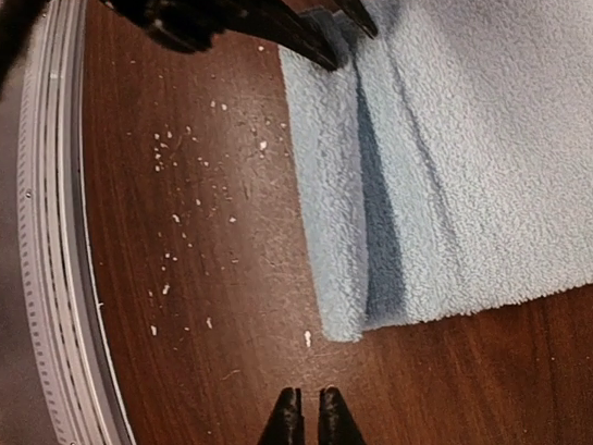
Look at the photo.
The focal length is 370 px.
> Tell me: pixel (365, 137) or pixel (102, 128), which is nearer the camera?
pixel (365, 137)
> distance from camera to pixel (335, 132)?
15.4 centimetres
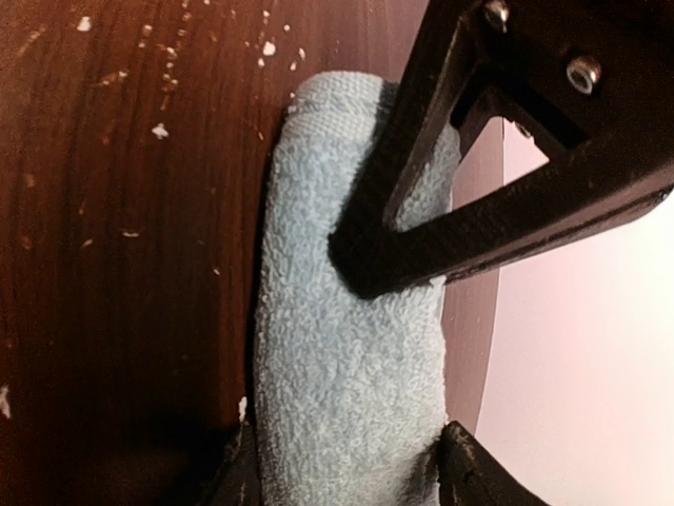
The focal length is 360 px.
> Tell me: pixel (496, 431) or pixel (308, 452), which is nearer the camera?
pixel (308, 452)
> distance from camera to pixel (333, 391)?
7.6 centimetres
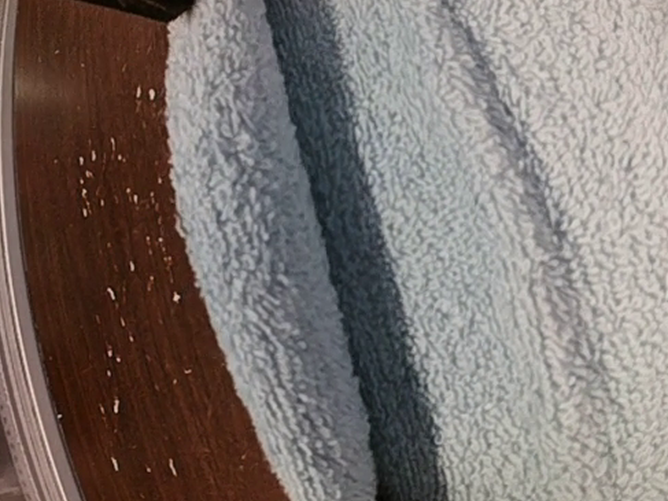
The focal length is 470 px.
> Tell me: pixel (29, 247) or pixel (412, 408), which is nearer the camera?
pixel (412, 408)
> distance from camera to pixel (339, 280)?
8.2 centimetres
